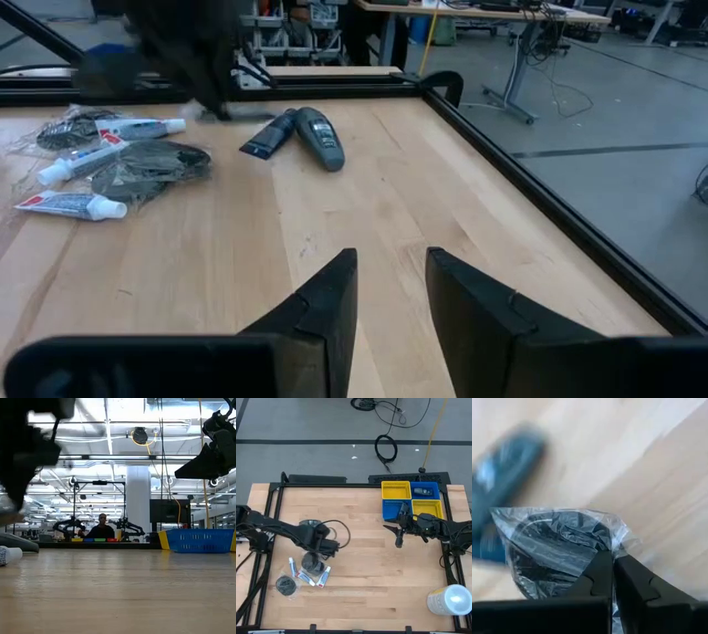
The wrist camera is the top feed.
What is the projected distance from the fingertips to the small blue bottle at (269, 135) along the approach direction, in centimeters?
Approximately 38.6 centimeters

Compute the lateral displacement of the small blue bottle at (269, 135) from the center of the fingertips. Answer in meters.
Left by 0.129 meters

